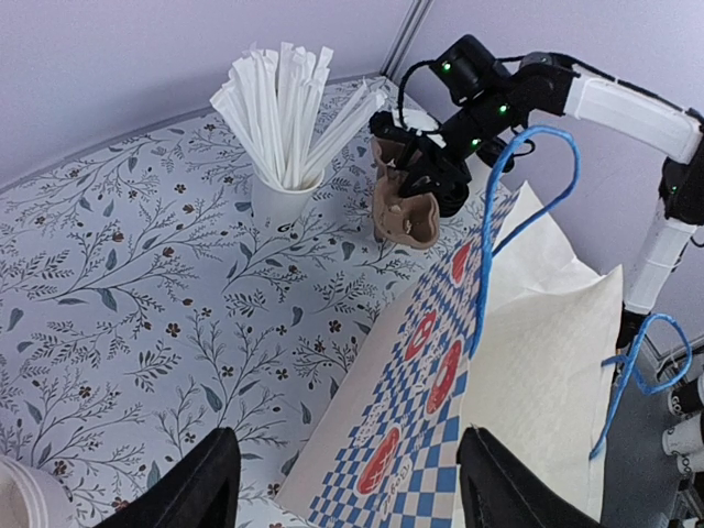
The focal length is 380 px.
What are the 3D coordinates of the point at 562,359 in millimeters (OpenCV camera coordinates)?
(166, 78, 251)

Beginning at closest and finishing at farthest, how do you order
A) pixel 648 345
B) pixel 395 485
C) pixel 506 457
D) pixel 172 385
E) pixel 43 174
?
1. pixel 506 457
2. pixel 395 485
3. pixel 172 385
4. pixel 43 174
5. pixel 648 345

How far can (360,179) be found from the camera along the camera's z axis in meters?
0.625

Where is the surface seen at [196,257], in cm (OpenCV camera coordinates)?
(-19.3, -0.1, 45.0)

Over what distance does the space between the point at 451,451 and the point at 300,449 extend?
0.278 m

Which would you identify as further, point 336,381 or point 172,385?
point 336,381

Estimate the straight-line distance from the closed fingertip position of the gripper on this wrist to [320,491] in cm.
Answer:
21.2

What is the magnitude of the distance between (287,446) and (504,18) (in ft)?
2.839

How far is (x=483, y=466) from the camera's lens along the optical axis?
0.075m

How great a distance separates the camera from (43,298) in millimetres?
346

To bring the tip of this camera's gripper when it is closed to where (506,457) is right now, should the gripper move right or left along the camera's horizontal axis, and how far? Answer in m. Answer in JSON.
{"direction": "right", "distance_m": 0.036}

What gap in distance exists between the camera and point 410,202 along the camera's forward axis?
533 mm

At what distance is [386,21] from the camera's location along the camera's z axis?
74.4 cm

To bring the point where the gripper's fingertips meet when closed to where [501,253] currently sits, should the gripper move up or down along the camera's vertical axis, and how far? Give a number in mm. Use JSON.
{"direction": "up", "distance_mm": 56}

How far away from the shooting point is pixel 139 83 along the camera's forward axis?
18.63 inches

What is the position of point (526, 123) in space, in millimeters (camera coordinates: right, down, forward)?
(221, -168, 411)

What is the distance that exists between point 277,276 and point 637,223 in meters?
0.727

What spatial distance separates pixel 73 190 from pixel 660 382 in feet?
3.968

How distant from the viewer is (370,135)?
69.9cm

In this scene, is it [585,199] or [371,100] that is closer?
[371,100]

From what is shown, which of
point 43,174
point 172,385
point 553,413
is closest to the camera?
point 553,413

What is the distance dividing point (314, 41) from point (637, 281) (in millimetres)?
720

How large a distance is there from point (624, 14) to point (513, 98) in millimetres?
429

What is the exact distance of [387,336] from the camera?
1.294ft

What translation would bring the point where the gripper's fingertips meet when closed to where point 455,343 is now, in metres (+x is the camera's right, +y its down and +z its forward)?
(0.061, -0.003, 0.111)

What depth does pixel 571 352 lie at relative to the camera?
0.249 metres

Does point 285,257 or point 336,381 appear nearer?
point 336,381
